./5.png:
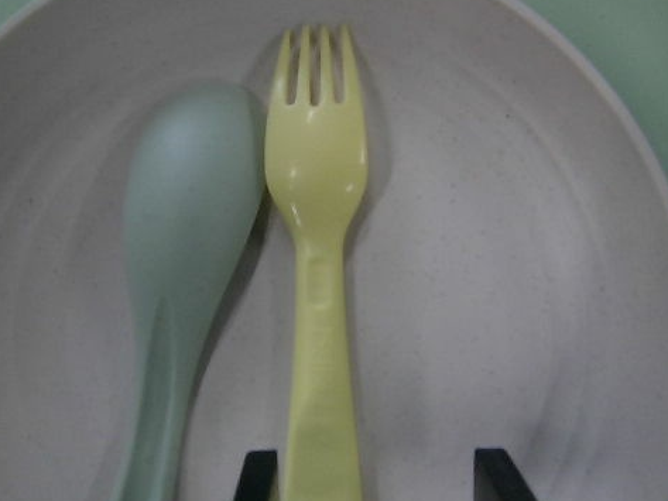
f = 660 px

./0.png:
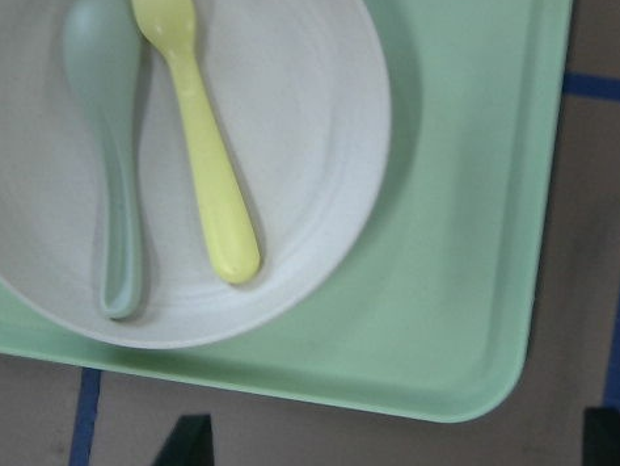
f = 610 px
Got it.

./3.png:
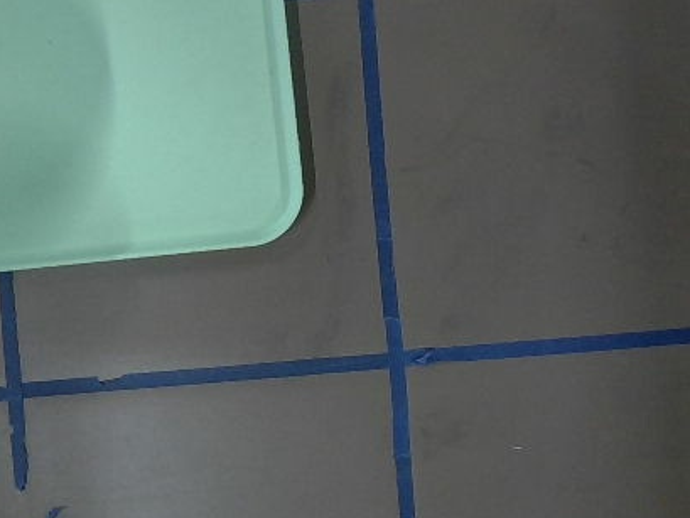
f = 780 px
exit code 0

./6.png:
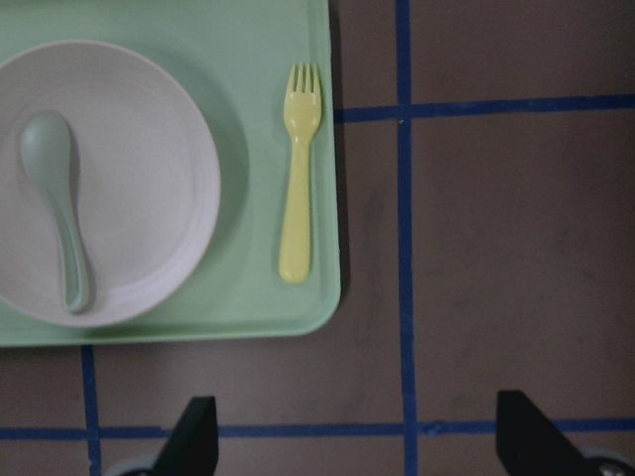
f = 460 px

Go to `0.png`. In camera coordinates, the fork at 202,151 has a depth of 271 mm.
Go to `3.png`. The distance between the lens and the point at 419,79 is 491 mm.
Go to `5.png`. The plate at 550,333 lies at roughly 174 mm from the camera.
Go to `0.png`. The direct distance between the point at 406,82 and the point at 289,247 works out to 93 mm.
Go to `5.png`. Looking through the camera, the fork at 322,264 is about 169 mm away.
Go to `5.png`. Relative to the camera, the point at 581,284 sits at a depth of 174 mm.
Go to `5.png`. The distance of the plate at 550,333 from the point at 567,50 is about 72 mm.
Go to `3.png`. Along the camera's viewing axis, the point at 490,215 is 492 mm out.
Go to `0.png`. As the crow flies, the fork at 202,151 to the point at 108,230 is 61 mm.
